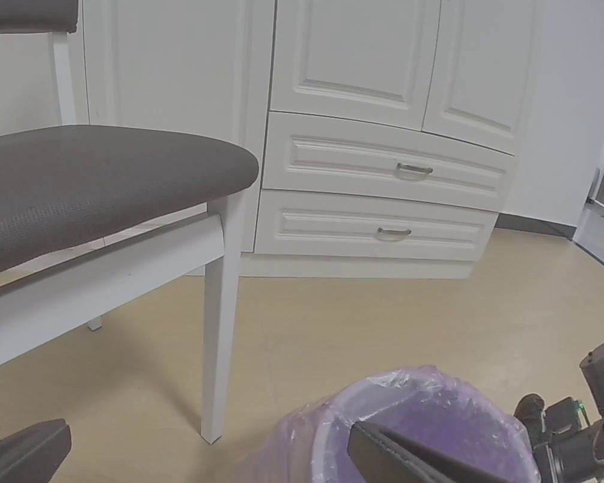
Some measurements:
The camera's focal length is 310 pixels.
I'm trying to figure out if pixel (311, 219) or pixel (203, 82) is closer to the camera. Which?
pixel (203, 82)

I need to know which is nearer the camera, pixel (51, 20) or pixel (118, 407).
pixel (51, 20)

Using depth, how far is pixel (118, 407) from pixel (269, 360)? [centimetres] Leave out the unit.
31.4

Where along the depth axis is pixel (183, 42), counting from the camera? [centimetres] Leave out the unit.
55.9

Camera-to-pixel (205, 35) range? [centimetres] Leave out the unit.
56.6

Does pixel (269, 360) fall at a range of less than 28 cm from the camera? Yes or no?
no

